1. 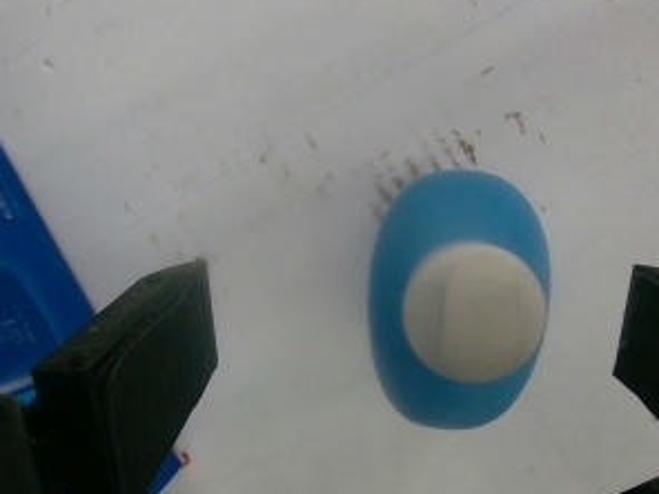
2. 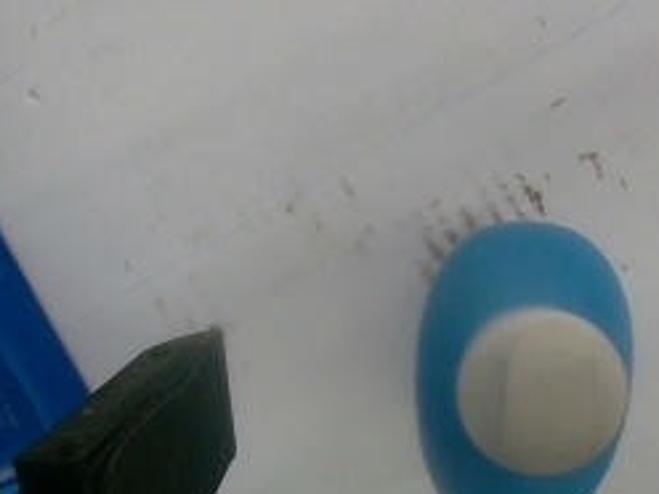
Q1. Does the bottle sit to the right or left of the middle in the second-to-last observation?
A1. Right

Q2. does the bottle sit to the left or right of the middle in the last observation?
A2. Right

